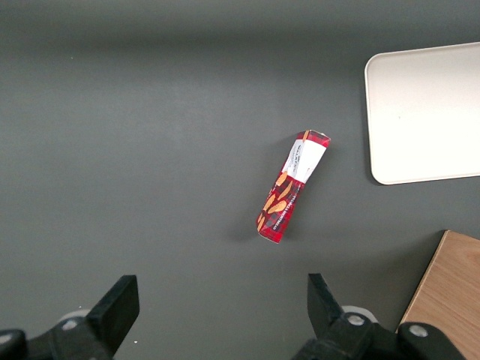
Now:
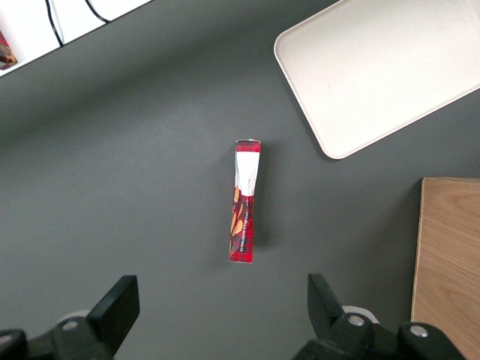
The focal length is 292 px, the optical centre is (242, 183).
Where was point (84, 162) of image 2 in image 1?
[152, 94]
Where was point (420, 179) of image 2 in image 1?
[443, 230]
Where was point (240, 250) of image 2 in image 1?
[273, 227]
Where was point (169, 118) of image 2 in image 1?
[247, 87]
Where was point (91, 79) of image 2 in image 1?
[192, 23]
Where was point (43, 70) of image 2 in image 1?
out of view
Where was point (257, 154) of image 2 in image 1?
[324, 148]
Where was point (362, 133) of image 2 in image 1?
[411, 170]
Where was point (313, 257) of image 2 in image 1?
[323, 262]
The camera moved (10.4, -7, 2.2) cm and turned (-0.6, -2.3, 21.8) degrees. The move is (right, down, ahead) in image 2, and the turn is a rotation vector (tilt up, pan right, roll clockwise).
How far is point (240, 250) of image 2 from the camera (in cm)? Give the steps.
Match in image 1: (273, 227)
Lens distortion: small
With the camera's turn undone = (273, 227) rotated by (0.6, 2.3, -21.8) degrees = (298, 207)
Shift in x = 298 - 240 = 58 px
Pixels from centre = 298 - 242 = 56 px
Depth = (focal length · move right - pixels from centre · move ahead) / shift = (292 · 10.4 - 56 · 2.2) / 58 = (3036.8 - 123.2) / 58 = 2913.6 / 58 = 50.2 cm
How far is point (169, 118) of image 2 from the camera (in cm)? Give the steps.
Match in image 1: (247, 87)
Lens distortion: small
With the camera's turn undone = (247, 87) rotated by (0.6, 2.3, -21.8) degrees = (222, 87)
Shift in x = 222 - 169 = 53 px
Pixels from centre = 222 - 242 = -20 px
Depth = (focal length · move right - pixels from centre · move ahead) / shift = (292 · 10.4 - (-20) · 2.2) / 53 = (3036.8 - (-44)) / 53 = 3080.8 / 53 = 58.1 cm
